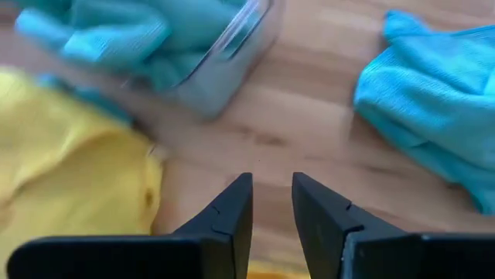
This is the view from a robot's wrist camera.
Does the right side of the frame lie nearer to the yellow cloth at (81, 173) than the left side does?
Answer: no
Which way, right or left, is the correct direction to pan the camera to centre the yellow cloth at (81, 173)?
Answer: left
